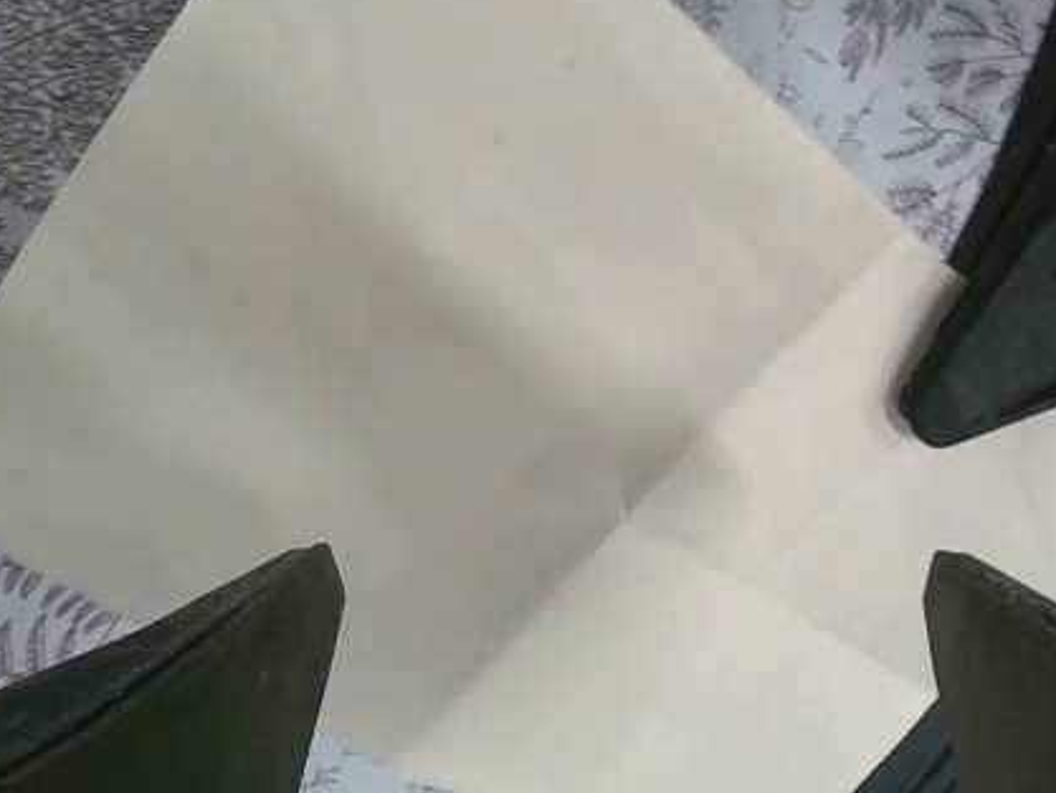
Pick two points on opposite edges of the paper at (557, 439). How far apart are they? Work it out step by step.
Real size: about 12.5 cm
Edges: (350, 742), (781, 112)
Size in the image = sqrt((781 - 350)^2 + (742 - 112)^2) = 763 px
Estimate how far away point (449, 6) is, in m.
0.14
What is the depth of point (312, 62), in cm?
13.8
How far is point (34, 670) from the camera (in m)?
0.27
